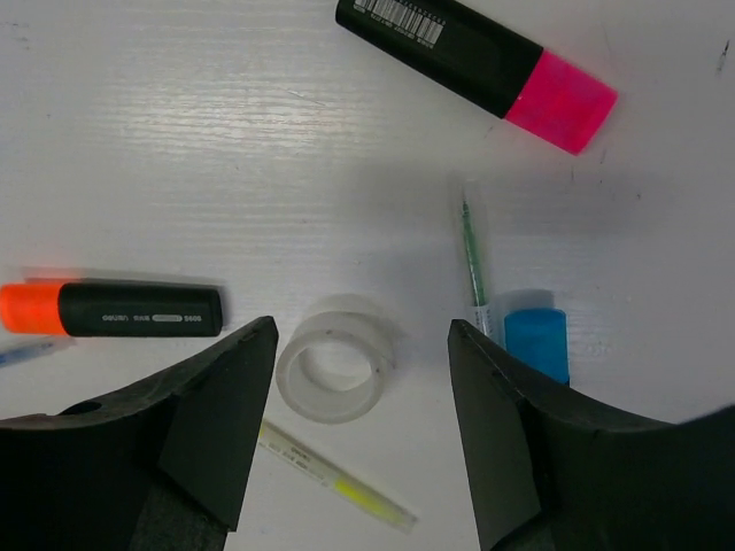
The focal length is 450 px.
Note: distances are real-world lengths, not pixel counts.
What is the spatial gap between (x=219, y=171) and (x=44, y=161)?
0.083 m

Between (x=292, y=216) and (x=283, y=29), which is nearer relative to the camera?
(x=283, y=29)

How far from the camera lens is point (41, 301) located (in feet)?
0.687

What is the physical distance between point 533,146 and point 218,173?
0.134m

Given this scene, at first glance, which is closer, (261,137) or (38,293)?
(261,137)

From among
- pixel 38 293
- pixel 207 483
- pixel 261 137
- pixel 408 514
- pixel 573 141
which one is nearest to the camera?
pixel 207 483

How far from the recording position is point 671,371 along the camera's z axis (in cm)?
20.8

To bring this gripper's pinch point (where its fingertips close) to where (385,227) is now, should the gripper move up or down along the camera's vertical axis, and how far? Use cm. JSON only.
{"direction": "up", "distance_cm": 3.9}

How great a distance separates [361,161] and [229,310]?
9.7 cm

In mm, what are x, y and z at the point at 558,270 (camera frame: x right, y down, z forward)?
(79, -1, 197)

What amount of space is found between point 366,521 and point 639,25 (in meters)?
0.271

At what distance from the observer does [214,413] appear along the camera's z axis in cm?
9.6

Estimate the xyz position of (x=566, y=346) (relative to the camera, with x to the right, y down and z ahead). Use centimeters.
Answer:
(8.3, 3.2, 19.7)

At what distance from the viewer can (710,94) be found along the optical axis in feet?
0.554

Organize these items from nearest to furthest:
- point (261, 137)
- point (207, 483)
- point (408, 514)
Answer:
1. point (207, 483)
2. point (261, 137)
3. point (408, 514)

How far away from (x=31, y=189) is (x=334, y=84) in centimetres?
15.1

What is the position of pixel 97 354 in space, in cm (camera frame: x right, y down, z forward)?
(-14.7, 4.3, 23.4)

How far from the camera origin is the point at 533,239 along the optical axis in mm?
193

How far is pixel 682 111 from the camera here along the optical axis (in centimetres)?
17.2

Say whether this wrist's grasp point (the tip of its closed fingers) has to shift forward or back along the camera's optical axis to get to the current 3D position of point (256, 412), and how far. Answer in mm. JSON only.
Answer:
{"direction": "back", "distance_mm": 22}

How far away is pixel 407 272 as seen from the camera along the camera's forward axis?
0.204 metres

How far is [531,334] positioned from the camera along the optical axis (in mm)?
192

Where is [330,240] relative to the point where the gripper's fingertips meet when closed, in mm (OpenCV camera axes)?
(-15, -33, 53)

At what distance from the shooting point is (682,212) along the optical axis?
0.184m

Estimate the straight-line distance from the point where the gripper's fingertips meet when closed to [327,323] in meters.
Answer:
0.069

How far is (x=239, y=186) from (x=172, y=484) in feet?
0.471

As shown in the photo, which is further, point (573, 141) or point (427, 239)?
point (427, 239)
